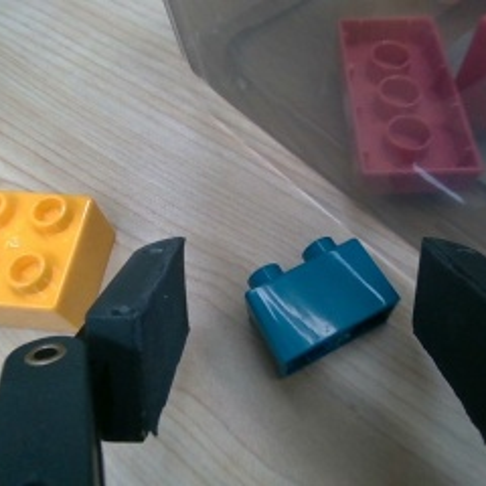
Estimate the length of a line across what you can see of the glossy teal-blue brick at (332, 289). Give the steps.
Actual size ≈ 2.9 cm
Edge pixels: (259, 329), (375, 267)
Size in the image = sqrt((375 - 259)^2 + (329 - 267)^2) = 132 px
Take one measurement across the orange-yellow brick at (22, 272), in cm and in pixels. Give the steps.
Actual size ≈ 3.3 cm
Edge pixels: (18, 324), (30, 193)
Size in the image = sqrt((30 - 18)^2 + (324 - 193)^2) = 132 px
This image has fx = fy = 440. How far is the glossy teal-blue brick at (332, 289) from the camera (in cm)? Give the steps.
Distance from the camera = focal length * actual size / size in the image = 440 * 2.9 / 132 = 9.7 cm
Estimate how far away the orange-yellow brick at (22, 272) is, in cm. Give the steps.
Distance from the camera = focal length * actual size / size in the image = 440 * 3.3 / 132 = 11.0 cm
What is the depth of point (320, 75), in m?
0.156
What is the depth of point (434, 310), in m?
0.087
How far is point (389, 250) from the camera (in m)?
0.123
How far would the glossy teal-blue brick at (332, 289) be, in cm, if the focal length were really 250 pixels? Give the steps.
Distance from the camera = focal length * actual size / size in the image = 250 * 2.9 / 132 = 5.5 cm
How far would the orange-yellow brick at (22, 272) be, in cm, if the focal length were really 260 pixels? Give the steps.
Distance from the camera = focal length * actual size / size in the image = 260 * 3.3 / 132 = 6.5 cm
